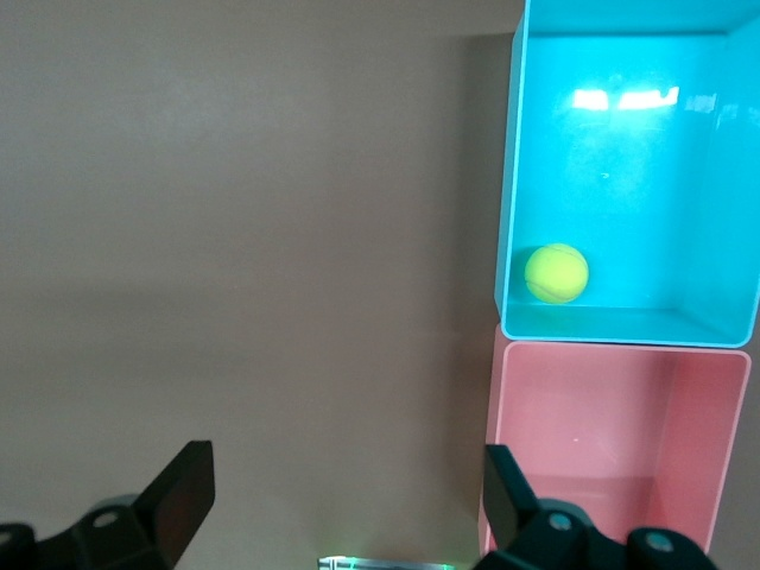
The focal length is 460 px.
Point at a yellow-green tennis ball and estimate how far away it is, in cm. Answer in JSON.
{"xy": [558, 267], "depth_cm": 48.0}
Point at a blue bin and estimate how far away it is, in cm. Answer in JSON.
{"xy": [632, 165], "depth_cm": 50.8}
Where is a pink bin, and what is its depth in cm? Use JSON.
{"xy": [619, 430], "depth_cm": 57.6}
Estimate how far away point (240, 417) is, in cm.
61.0
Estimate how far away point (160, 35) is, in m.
0.508
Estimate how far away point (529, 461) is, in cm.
59.3
